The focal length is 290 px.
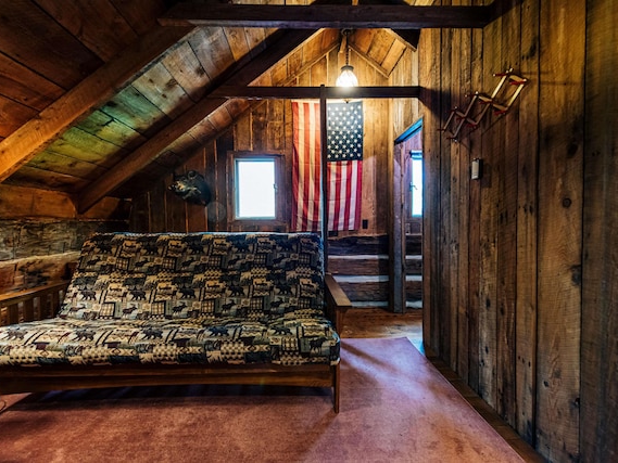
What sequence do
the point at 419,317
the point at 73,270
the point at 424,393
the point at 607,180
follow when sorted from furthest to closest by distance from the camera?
the point at 419,317
the point at 73,270
the point at 424,393
the point at 607,180

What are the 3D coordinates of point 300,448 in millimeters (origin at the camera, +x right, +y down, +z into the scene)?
(-42, 1016, 1367)

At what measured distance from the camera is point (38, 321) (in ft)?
5.78

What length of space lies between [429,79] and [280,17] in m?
1.40

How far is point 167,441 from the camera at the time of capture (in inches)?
55.2

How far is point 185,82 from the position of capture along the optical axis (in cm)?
239

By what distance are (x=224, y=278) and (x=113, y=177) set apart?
162cm

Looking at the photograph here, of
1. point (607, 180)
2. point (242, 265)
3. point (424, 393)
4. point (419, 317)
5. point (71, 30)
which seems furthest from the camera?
point (419, 317)

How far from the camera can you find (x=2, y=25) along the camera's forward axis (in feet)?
4.21

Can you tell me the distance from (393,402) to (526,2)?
2179 mm

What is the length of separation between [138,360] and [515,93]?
230cm

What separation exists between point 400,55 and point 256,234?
2.51m

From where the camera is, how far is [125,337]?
1.53 meters

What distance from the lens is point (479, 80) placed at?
178 centimetres

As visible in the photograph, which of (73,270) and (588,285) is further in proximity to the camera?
(73,270)

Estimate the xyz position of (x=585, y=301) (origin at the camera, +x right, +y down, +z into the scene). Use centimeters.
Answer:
(104, 27, 112)

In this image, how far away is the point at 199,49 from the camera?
2.19m

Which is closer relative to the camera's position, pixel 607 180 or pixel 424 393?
pixel 607 180

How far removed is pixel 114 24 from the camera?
5.24 feet

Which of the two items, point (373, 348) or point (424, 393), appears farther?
point (373, 348)

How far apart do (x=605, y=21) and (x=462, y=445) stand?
1.81 meters

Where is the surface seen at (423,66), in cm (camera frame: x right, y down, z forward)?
(100, -145, 259)

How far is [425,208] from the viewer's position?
250 cm
